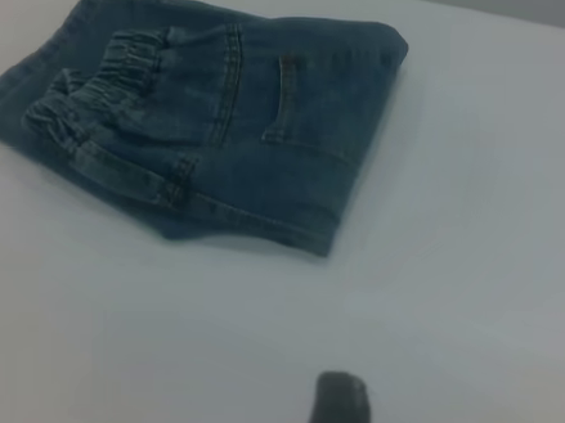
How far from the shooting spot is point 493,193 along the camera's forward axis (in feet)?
1.990

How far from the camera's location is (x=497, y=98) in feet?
2.218

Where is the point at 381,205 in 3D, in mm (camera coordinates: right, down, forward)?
(76, -5, 598)

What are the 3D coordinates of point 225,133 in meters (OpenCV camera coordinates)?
(-0.043, -0.060, 0.600)

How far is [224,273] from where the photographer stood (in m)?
0.558

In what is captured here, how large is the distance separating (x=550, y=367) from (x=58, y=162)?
37.5cm

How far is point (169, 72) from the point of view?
0.642 metres

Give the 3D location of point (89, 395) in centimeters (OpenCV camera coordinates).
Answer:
(-12.2, 11.7, 49.7)

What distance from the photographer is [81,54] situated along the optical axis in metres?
0.665

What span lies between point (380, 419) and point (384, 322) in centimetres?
7.1

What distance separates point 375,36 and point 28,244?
0.324 metres

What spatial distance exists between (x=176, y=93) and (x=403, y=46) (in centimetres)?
19.6

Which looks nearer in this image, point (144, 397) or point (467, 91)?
point (144, 397)

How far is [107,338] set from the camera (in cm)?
52.3

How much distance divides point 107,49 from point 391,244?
290 millimetres

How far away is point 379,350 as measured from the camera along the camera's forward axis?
51.9cm

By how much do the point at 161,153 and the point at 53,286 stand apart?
0.406 feet

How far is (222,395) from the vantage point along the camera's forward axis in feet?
1.632

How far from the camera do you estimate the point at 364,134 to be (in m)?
0.612
